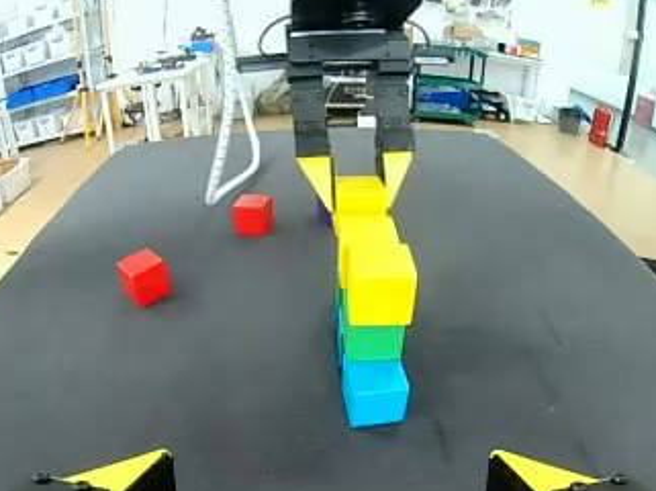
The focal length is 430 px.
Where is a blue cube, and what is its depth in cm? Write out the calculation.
Pixel: (377, 387)
Opposite edges: (344, 392), (407, 392)
Apparent size = 407 − 344 = 63 px
True size ≈ 3.3 cm
Distance = focal length × true size / apparent size = 430 × 3.3 / 63 = 22.5 cm
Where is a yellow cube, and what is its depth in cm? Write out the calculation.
Pixel: (381, 271)
Opposite edges: (381, 244), (381, 324)
Apparent size = 324 − 244 = 80 px
True size ≈ 3.9 cm
Distance = focal length × true size / apparent size = 430 × 3.9 / 80 = 21.0 cm
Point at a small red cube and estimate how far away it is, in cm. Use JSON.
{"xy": [254, 209], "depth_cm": 38.4}
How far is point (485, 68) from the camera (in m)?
4.059
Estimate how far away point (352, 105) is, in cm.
358.9
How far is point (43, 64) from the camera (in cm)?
304.8
